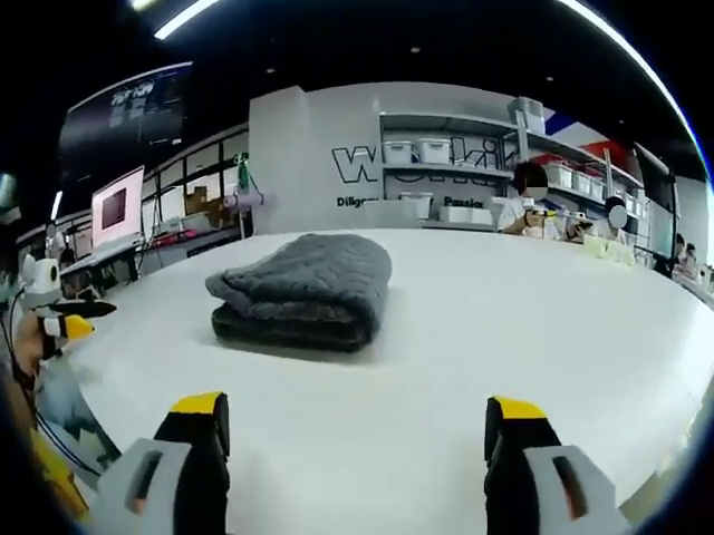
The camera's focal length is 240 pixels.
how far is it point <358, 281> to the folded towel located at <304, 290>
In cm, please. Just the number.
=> 5.1
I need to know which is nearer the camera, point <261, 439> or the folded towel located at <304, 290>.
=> point <261, 439>
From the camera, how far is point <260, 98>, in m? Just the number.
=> 2.286
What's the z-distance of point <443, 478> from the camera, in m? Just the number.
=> 0.087
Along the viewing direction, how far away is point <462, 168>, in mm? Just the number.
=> 1930
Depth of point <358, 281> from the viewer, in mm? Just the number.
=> 216
